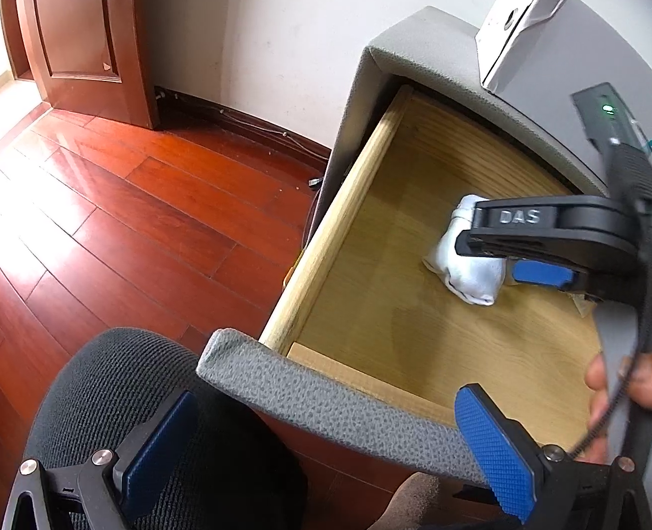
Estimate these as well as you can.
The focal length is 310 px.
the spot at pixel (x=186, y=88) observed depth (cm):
78.8
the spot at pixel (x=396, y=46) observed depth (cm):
18.5
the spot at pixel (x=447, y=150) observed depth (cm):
32.7
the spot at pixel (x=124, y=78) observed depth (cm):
68.7
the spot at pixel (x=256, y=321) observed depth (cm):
63.8
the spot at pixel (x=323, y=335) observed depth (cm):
22.6
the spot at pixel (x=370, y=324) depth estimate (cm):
23.8
